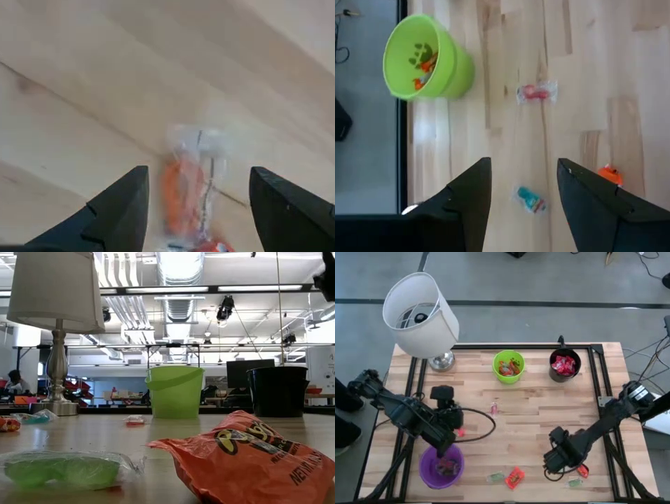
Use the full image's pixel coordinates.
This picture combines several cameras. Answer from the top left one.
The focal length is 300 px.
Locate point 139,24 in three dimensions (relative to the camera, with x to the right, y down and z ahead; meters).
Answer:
(-0.014, -0.050, 0.151)

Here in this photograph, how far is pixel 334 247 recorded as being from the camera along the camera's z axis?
0.185 ft

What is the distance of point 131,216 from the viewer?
0.259 ft

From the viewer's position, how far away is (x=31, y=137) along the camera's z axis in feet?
0.520

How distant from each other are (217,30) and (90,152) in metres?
0.094

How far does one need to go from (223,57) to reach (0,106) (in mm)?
117

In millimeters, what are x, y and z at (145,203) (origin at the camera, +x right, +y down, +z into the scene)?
(-7, 25, 99)

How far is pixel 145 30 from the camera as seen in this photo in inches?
5.99

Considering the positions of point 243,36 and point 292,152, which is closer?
point 243,36

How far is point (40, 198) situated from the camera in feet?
0.552

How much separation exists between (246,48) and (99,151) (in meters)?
0.097

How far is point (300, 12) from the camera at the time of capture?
161mm

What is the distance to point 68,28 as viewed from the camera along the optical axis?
14.7cm

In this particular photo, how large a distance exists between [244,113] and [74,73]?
3.73 inches

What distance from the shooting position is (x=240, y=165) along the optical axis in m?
0.181

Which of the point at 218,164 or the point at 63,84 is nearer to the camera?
the point at 63,84

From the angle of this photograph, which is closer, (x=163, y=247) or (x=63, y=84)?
(x=63, y=84)
